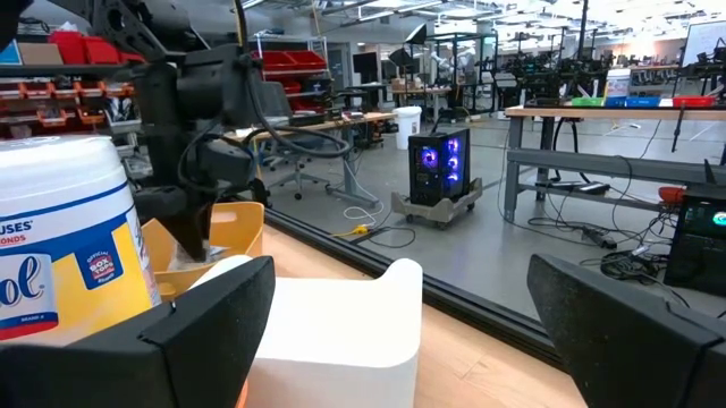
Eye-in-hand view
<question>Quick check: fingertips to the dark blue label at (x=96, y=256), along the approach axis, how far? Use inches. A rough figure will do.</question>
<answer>2 inches</answer>
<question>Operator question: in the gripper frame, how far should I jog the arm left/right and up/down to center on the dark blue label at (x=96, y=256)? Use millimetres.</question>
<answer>132 millimetres left, 24 millimetres down</answer>
